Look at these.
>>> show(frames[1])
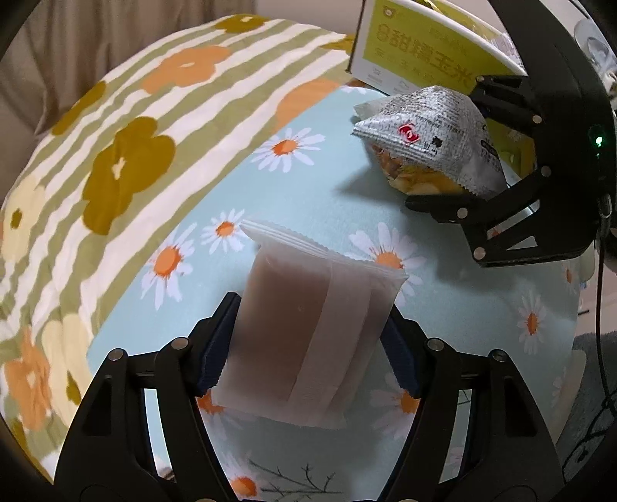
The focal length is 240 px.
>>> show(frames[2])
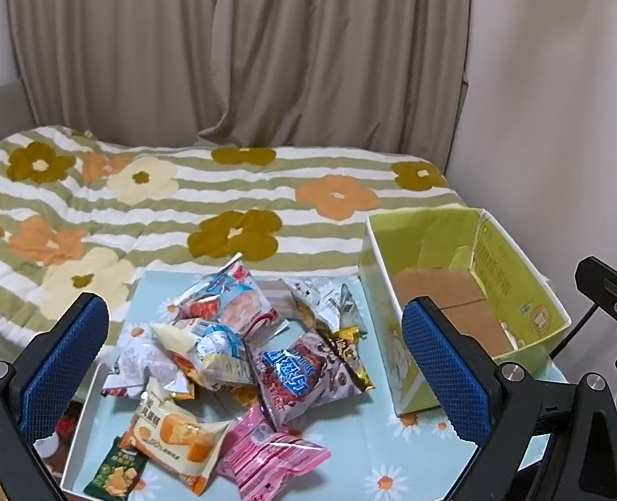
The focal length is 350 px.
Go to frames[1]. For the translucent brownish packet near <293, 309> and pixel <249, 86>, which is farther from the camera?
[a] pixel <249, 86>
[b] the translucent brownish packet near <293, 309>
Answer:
a
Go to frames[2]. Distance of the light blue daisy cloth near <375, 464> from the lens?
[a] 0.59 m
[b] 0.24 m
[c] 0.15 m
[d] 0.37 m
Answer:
d
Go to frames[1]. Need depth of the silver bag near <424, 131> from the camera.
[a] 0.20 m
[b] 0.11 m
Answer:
b
